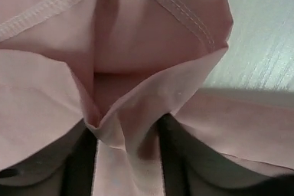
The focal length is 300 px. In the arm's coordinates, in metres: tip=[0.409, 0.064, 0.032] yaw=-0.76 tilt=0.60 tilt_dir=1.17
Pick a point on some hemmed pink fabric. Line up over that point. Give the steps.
Hemmed pink fabric: pixel (110, 31)
Spot straight below the gripper: (125, 116)
Offset right in the picture ≈ -0.008 m
Offset up in the picture ≈ 0.041 m
Picture right, in the arm's axes = (cos(yaw), sin(yaw)) = (cos(-0.76), sin(-0.76)) = (0.725, -0.689)
Picture up, in the arm's axes = (-sin(yaw), cos(yaw)) = (0.689, 0.725)
Move = offset right × picture right + offset up × picture up = -0.008 × (0.725, -0.689) + 0.041 × (0.689, 0.725) = (0.022, 0.035) m
New position = tip + move = (0.409, 0.064) + (0.022, 0.035) = (0.431, 0.099) m
Distance to move = √(0.022² + 0.035²) = 0.041 m
Lined up before moving (within 0.02 m)? 0.041 ≥ 0.02, so no
